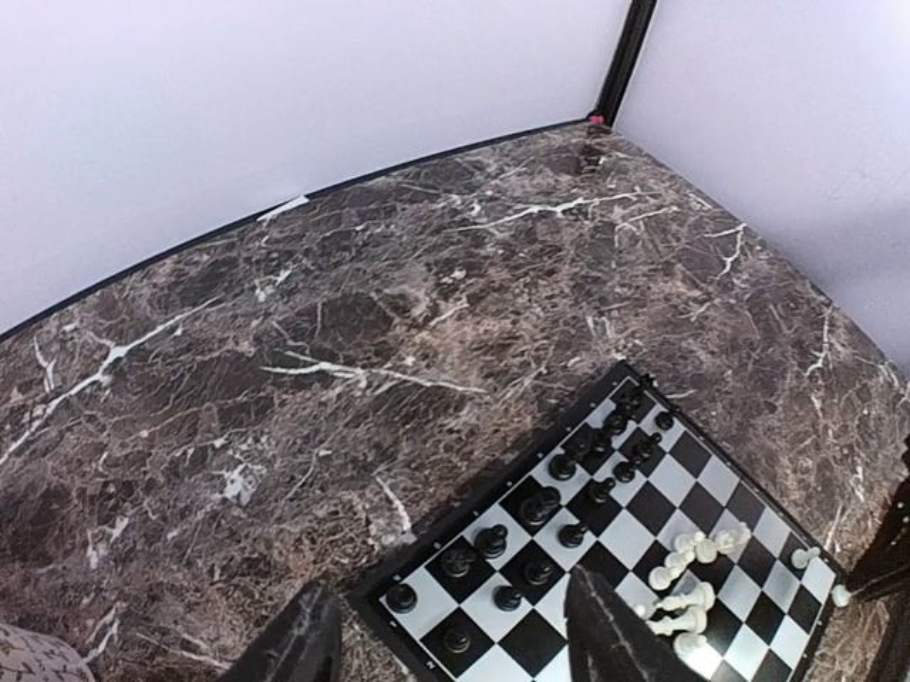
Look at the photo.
required vertical fingertip shift to the white chessman located at (693, 621), wrist frame = Down 17.0cm.
tool-frame planar fingertip move to the white pawn located at (801, 557) = Right 27.3cm and down 17.8cm.
EE vertical move in image to aim at the board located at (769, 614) = Down.
the board left/right of gripper = Right.
the white chessman located at (693, 621) lateral side vs the fingertips = Right.
